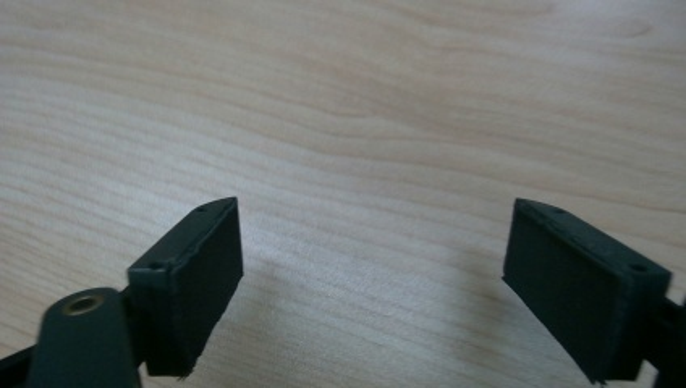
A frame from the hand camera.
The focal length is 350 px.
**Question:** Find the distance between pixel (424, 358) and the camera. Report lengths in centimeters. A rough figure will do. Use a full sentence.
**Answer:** From the viewpoint of this photo, pixel (424, 358) is 11 centimeters away.

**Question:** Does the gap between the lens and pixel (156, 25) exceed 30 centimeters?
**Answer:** No.

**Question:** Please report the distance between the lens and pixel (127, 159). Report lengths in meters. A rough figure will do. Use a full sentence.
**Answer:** Looking through the camera, pixel (127, 159) is about 0.14 meters away.

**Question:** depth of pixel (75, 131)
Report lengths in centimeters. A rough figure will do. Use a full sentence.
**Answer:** Looking through the camera, pixel (75, 131) is about 14 centimeters away.

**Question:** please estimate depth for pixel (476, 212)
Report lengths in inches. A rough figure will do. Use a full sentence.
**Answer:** Seen from the camera, pixel (476, 212) lies at a depth of 5 inches.

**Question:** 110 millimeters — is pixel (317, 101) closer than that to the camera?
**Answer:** No.

